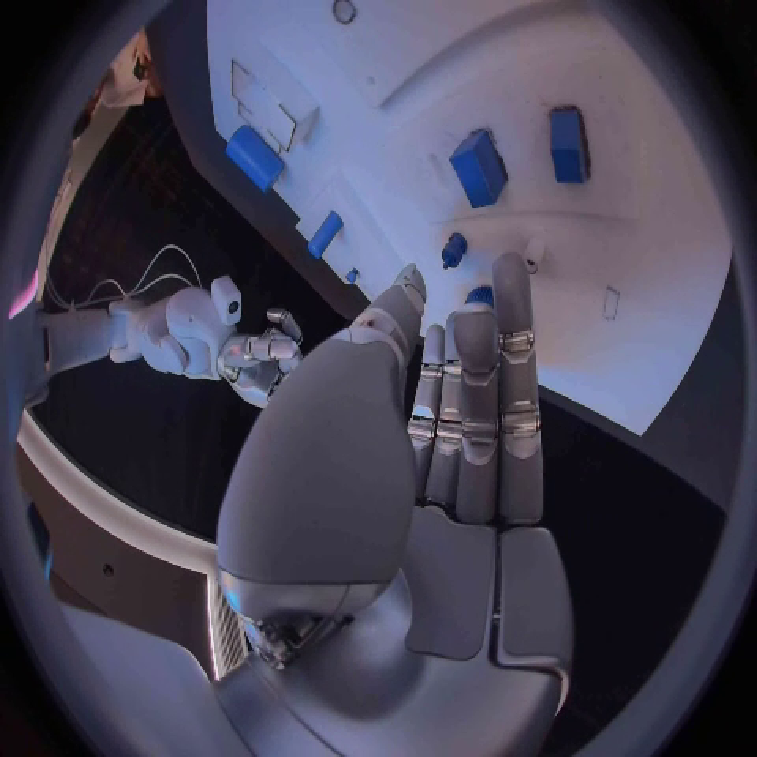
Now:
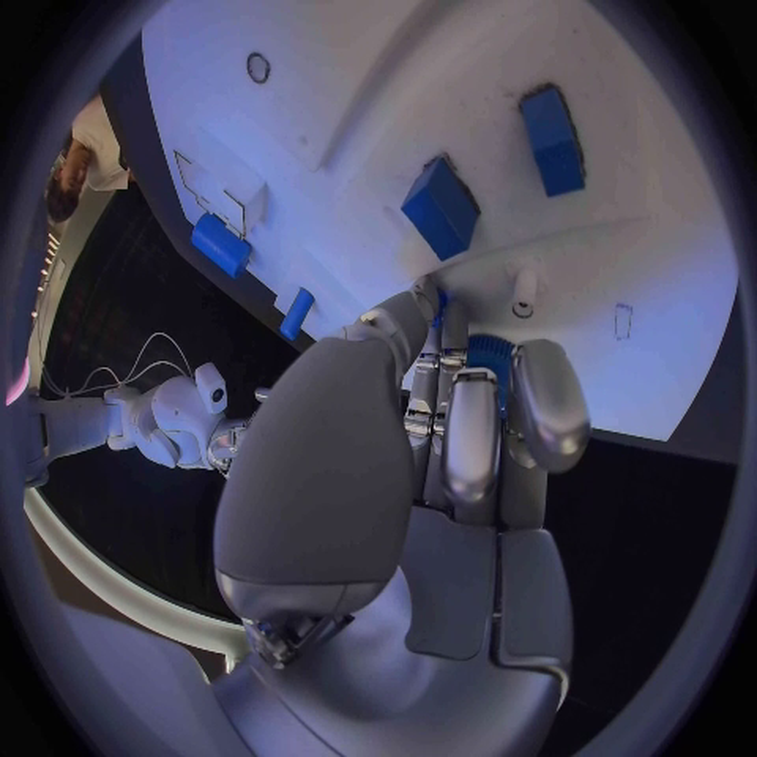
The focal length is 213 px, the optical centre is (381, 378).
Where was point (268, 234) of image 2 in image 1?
[307, 155]
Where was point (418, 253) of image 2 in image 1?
[453, 199]
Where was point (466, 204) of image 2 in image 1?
[498, 170]
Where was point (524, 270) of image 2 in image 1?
[535, 235]
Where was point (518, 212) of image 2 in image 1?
[536, 187]
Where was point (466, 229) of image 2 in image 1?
[495, 188]
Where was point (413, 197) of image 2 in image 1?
[461, 154]
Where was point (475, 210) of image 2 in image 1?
[504, 177]
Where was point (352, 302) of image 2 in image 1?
[379, 232]
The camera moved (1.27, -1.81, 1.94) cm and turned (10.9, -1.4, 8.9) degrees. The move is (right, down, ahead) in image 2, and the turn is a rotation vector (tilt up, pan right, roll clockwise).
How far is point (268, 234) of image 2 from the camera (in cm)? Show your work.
In image 1: (307, 155)
Lens distortion: too large to triangulate
Depth ≈ 14.7 cm
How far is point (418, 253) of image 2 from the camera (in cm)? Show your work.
In image 1: (453, 199)
Lens distortion: too large to triangulate
Depth ≈ 9.4 cm
